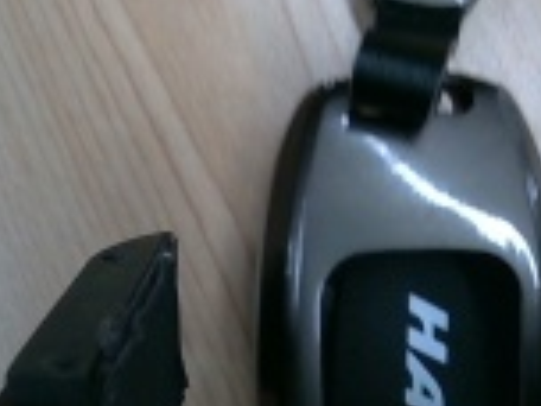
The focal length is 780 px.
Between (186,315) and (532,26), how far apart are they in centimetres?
6.9

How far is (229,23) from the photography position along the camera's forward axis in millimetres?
121

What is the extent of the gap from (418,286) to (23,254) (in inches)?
2.31

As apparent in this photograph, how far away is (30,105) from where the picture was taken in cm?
12.0

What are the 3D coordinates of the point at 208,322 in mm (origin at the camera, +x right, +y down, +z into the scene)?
(-9, 18, 116)

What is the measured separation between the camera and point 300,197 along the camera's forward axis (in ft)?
0.33

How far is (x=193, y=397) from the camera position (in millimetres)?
114

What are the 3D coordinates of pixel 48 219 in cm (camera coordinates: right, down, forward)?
(-3.3, 0.3, 11.8)

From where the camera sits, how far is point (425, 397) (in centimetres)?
10.2

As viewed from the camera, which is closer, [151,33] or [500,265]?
[500,265]

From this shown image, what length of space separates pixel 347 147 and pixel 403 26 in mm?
22

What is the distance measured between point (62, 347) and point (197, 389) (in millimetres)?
46

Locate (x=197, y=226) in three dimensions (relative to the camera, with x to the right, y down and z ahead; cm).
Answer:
(-1.1, 0.4, 11.7)

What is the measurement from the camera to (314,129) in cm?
10.0

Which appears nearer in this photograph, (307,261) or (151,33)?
(307,261)

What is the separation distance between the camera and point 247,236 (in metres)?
0.12

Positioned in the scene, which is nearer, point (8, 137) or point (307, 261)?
point (307, 261)

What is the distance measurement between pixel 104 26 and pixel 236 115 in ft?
0.08

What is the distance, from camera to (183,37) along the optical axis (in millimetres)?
121

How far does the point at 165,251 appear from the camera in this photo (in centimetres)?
9.6

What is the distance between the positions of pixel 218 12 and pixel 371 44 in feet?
0.11
